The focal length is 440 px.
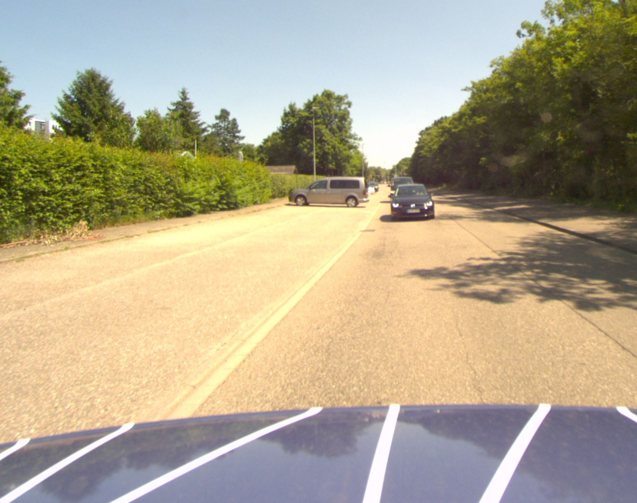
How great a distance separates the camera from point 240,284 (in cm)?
780

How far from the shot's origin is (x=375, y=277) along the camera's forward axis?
312 inches

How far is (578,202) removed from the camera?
21.9 meters

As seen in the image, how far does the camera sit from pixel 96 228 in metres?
13.6

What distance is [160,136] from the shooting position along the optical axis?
62.5 ft

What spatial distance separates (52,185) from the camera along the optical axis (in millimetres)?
11750

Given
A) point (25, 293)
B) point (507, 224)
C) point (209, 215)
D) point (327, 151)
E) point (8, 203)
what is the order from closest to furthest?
1. point (25, 293)
2. point (8, 203)
3. point (507, 224)
4. point (209, 215)
5. point (327, 151)

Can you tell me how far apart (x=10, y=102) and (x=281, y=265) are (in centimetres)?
3070

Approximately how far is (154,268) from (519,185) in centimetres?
3302

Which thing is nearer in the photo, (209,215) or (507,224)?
(507,224)

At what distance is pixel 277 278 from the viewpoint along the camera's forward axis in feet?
26.8

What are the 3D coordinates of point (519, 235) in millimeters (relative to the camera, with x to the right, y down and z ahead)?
(5910, -419, 12225)

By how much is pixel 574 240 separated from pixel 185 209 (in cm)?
1399

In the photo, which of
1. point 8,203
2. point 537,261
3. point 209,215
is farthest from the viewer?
point 209,215

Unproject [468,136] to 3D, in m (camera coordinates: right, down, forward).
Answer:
(17.34, -13.01, 47.44)

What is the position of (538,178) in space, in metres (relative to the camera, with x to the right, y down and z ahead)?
(17.27, -5.55, 31.87)

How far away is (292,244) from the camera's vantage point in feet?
40.1

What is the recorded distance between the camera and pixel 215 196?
67.6ft

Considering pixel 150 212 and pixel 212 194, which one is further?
pixel 212 194

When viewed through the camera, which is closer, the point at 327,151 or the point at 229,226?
the point at 229,226

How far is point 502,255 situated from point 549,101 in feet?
61.1

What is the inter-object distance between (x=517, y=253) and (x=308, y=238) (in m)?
6.20

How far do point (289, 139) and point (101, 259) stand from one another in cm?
5665
